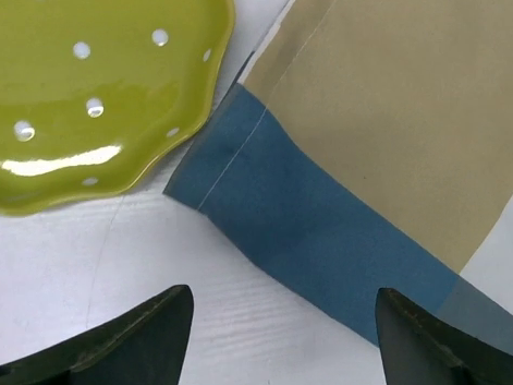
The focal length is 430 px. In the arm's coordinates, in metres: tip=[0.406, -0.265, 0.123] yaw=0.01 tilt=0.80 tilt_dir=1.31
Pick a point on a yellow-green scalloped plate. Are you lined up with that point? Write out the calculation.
Yellow-green scalloped plate: pixel (87, 75)
Spot straight below the gripper: (244, 257)
Error right in the picture ≈ -0.076 m
Error up in the picture ≈ 0.092 m
Picture right, in the arm's axes = (cos(yaw), sin(yaw)) = (cos(0.01), sin(0.01)) = (1.000, 0.010)
Picture up, in the arm's axes = (-sin(yaw), cos(yaw)) = (-0.010, 1.000)
Move = error right × picture right + error up × picture up = -0.076 × (1.000, 0.010) + 0.092 × (-0.010, 1.000) = (-0.077, 0.091) m
Target = tip + move = (0.406, -0.265) + (-0.077, 0.091) = (0.329, -0.174) m
Length of the move = √((-0.077)² + 0.091²) = 0.119 m
Lined up (within 0.02 m)? 0.119 ≥ 0.02, so no
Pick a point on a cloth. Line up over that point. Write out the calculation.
Cloth: pixel (436, 139)
Spot straight below the gripper: (244, 257)
Error right in the picture ≈ 0.114 m
Error up in the picture ≈ 0.069 m
Picture right, in the arm's axes = (cos(yaw), sin(yaw)) = (cos(0.01), sin(0.01)) = (1.000, 0.010)
Picture up, in the arm's axes = (-sin(yaw), cos(yaw)) = (-0.010, 1.000)
Move = error right × picture right + error up × picture up = 0.114 × (1.000, 0.010) + 0.069 × (-0.010, 1.000) = (0.113, 0.070) m
Target = tip + move = (0.406, -0.265) + (0.113, 0.070) = (0.519, -0.195) m
Length of the move = √(0.113² + 0.070²) = 0.133 m
Lined up already (within 0.02 m)? 0.133 ≥ 0.02, so no
